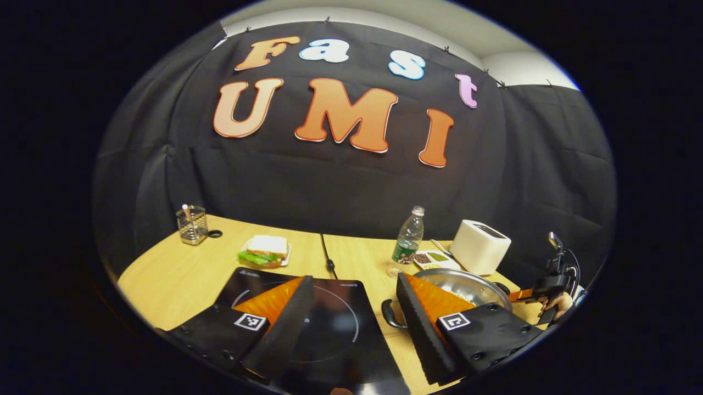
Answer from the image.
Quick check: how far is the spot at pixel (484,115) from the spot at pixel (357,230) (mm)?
942 mm

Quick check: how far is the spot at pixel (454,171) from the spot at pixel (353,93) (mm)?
567 mm

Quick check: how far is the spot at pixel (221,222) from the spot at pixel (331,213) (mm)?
447 mm

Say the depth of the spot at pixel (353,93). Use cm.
53.7 cm

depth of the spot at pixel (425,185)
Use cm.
69.0 cm

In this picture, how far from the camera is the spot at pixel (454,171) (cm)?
69.0 cm

